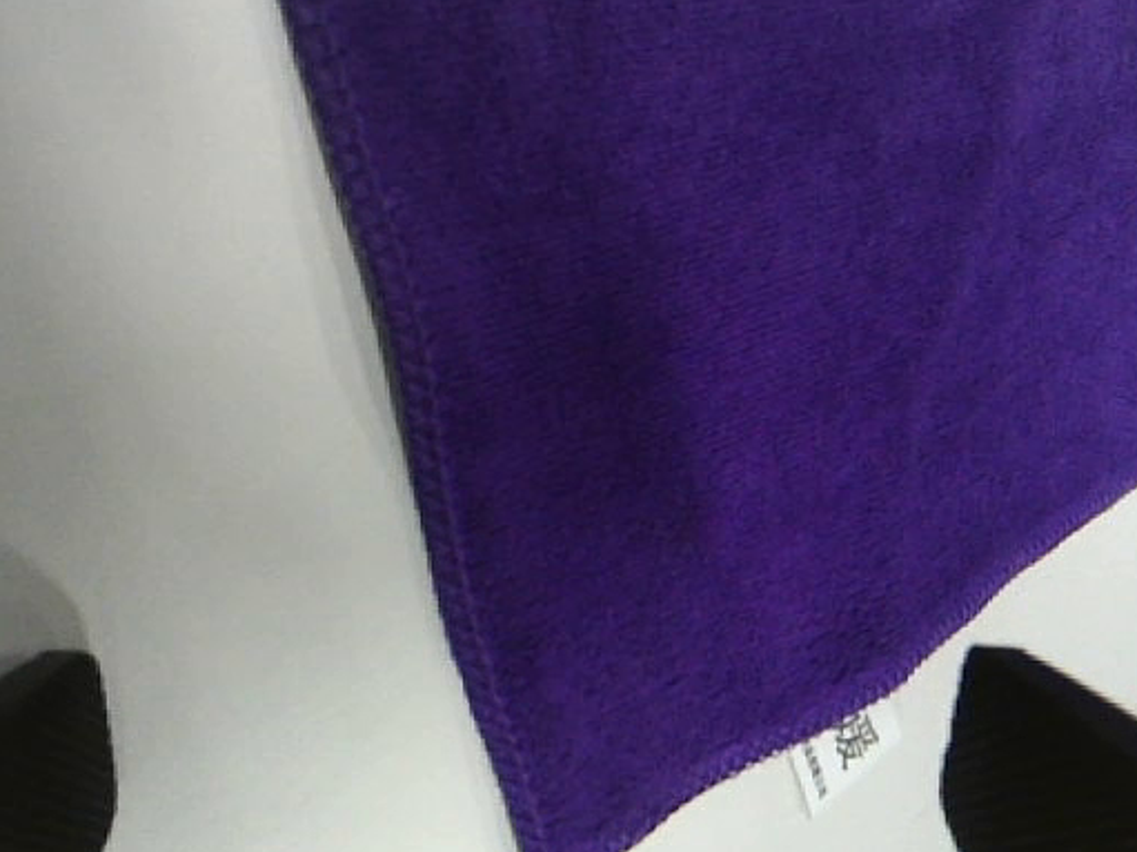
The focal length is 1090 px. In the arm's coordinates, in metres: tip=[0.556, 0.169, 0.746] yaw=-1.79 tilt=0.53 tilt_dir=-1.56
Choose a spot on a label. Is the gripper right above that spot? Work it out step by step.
Label: at (828, 761)
Spot straight below the gripper: (434, 649)
Error right in the picture ~ 0.075 m
Error up in the picture ~ -0.038 m
Picture right, in the arm's axes = (cos(yaw), sin(yaw)) = (cos(-1.79), sin(-1.79)) = (-0.217, -0.976)
Picture up, in the arm's axes = (-sin(yaw), cos(yaw)) = (0.976, -0.217)
Move = error right * picture right + error up * picture up = 0.075 * (-0.217, -0.976) + (-0.038) * (0.976, -0.217) = (-0.053, -0.065) m
Target = tip + move = (0.556, 0.169) + (-0.053, -0.065) = (0.503, 0.104) m
Distance to move = sqrt((-0.053)**2 + (-0.065)**2) = 0.084 m
Lined up (within 0.02 m)? 0.084 >= 0.02, so no
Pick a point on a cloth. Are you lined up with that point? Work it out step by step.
Cloth: at (799, 283)
Spot straight below the gripper: (434, 649)
Error right in the picture ~ 0.067 m
Error up in the picture ~ 0.043 m
Picture right, in the arm's axes = (cos(yaw), sin(yaw)) = (cos(-1.79), sin(-1.79)) = (-0.217, -0.976)
Picture up, in the arm's axes = (-sin(yaw), cos(yaw)) = (0.976, -0.217)
Move = error right * picture right + error up * picture up = 0.067 * (-0.217, -0.976) + 0.043 * (0.976, -0.217) = (0.027, -0.075) m
Target = tip + move = (0.556, 0.169) + (0.027, -0.075) = (0.583, 0.094) m
Distance to move = sqrt(0.027**2 + (-0.075)**2) = 0.080 m
Lined up (within 0.02 m)? 0.080 >= 0.02, so no
